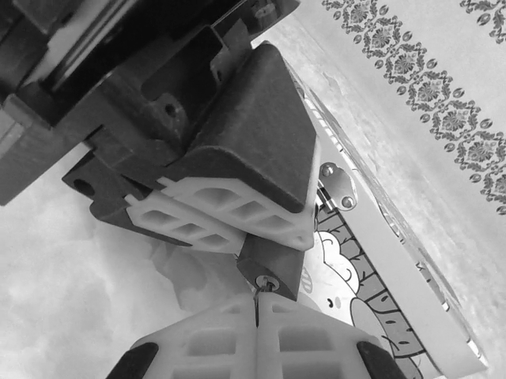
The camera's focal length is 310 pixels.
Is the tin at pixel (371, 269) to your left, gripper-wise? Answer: No
